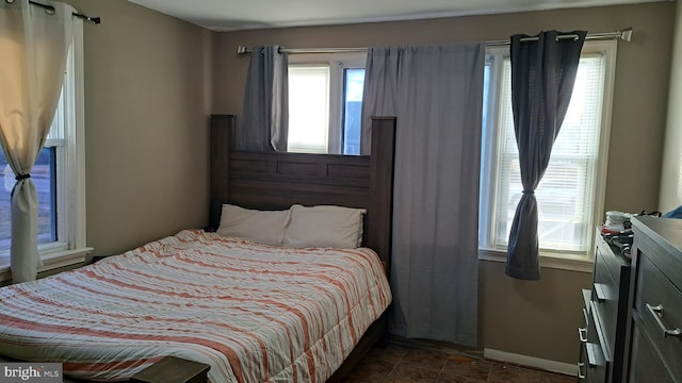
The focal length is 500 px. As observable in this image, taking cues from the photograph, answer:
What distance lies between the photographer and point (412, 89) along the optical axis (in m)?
3.56

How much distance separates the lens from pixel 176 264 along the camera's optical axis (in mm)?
3096

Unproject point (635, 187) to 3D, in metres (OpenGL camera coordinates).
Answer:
(1.86, 0.02, -3.13)

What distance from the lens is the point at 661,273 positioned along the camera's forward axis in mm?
1138

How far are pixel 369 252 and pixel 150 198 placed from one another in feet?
5.34

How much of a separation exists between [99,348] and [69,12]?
6.36 ft

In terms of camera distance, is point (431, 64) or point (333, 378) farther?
point (431, 64)

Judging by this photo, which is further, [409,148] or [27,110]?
[409,148]

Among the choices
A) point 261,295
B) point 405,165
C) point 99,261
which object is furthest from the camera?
point 405,165

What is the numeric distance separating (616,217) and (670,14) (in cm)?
154

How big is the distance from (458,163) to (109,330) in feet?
7.89

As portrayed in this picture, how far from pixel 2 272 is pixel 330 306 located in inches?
68.2

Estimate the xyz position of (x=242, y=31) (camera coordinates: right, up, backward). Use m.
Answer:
(-0.81, 1.32, -4.09)

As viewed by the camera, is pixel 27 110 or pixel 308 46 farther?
pixel 308 46

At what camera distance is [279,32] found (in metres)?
3.97

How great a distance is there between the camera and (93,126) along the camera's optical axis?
10.2 ft

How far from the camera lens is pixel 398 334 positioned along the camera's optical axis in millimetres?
3676

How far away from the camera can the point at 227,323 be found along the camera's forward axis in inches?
83.0

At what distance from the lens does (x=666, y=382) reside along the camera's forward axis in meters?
1.02

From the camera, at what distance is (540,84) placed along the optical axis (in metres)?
3.17

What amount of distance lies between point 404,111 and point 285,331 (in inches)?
77.9

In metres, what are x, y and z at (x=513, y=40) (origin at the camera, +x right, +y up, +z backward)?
(1.12, 0.98, -3.21)

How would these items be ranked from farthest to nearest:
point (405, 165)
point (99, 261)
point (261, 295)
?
1. point (405, 165)
2. point (99, 261)
3. point (261, 295)
